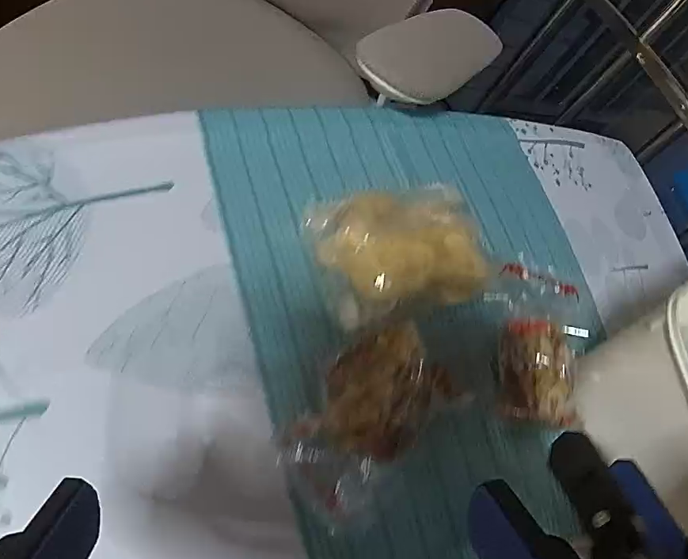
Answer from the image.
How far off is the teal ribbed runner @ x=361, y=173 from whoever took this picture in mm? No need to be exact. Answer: 268
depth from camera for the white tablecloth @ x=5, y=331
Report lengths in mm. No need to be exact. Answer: 164
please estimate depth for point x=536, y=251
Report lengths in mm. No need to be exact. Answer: 295
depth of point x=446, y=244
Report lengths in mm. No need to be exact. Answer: 223
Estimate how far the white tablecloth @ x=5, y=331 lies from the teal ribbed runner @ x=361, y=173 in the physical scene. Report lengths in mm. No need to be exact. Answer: 196
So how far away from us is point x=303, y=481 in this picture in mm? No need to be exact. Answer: 183
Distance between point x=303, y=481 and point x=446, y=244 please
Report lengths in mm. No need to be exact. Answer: 122
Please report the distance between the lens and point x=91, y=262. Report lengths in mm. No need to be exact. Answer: 191
